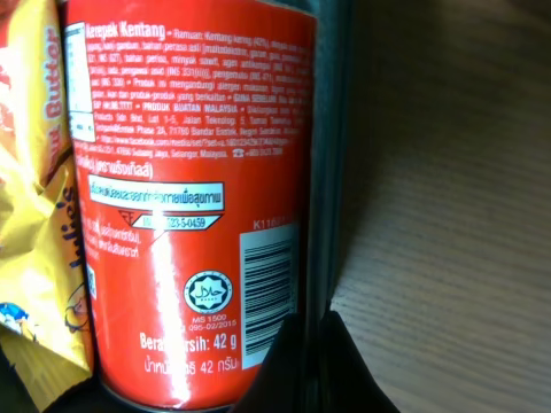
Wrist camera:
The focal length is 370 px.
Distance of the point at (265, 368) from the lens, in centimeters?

It's 6.5 centimeters away.

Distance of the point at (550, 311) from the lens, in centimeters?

It's 14.2 centimeters away.

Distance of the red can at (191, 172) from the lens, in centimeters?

It's 9.0 centimeters away.

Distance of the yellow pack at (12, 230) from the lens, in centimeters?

It's 12.1 centimeters away.

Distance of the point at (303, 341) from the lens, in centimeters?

It's 8.1 centimeters away.

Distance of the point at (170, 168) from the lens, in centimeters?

It's 9.0 centimeters away.

